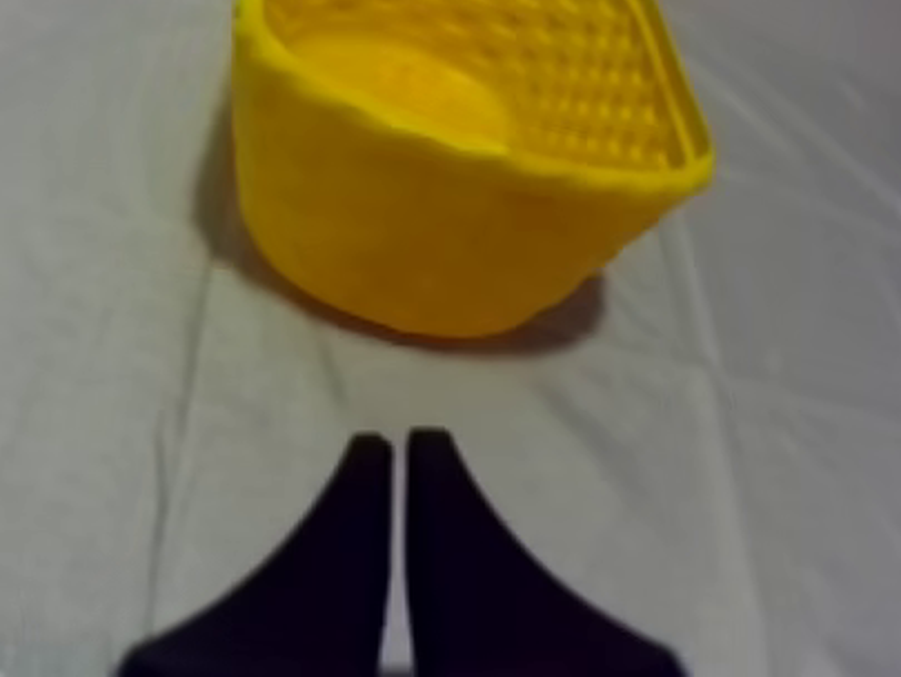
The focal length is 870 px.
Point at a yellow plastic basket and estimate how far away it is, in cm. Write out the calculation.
Location: (521, 188)
Opposite edges: (236, 27), (674, 202)
Apparent size = sqrt((674 - 236)^2 + (202 - 27)^2) = 472 px
Physical size: about 14.8 cm
Distance from the camera = focal length * physical size / apparent size = 870 * 14.8 / 472 = 27.3 cm
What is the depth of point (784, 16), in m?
0.653
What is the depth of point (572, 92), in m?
0.401
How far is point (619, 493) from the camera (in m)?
0.314
